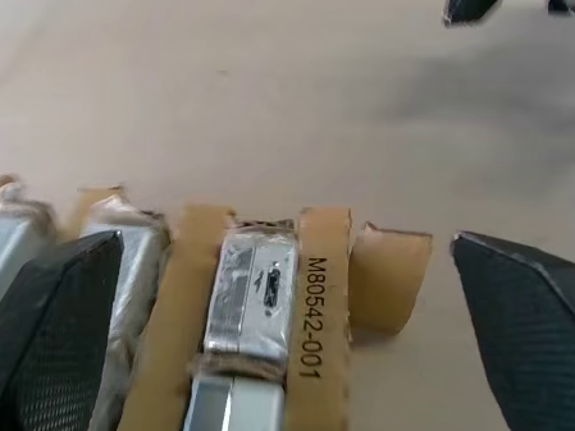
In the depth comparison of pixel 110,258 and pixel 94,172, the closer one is pixel 110,258.
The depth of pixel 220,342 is fourteen centimetres.
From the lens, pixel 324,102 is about thirty centimetres away.
